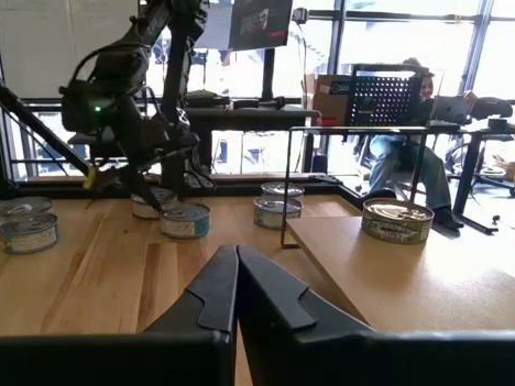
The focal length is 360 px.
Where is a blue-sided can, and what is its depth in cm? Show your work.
Position in the image: (185, 218)
Opposite edges: (161, 220), (209, 220)
Size in the image = 209 − 161 = 48 px
Real size ≈ 7.9 cm
Distance from the camera = focal length × real size / size in the image = 360 × 7.9 / 48 = 59.2 cm
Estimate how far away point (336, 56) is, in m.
3.417
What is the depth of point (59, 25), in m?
3.312
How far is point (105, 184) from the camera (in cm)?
53.6
